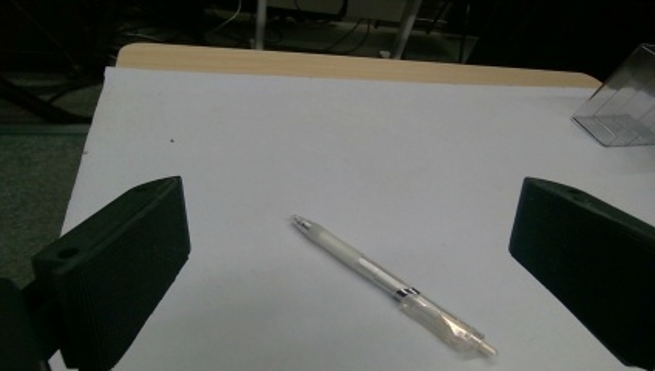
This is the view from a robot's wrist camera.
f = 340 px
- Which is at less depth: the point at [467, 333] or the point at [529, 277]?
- The point at [467, 333]
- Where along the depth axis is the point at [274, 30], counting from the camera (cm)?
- 188.5 cm
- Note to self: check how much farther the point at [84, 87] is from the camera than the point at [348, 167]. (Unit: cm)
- 97.8 cm
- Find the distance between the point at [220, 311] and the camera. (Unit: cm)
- 18.7 cm
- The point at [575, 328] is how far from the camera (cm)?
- 22.6 cm
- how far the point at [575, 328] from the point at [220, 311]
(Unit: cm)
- 23.4 cm
